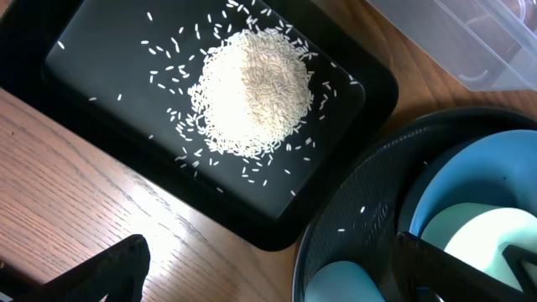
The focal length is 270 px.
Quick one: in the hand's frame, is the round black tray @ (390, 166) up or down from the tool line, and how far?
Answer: Down 6.4 centimeters.
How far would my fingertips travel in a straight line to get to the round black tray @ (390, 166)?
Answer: 22.1 centimeters.
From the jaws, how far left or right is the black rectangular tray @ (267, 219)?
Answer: Left 0.3 centimeters.
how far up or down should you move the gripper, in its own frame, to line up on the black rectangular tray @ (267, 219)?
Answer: Down 10.6 centimeters.
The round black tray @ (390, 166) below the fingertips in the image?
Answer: No.
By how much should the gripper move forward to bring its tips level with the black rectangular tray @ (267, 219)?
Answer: 14.1 centimeters.
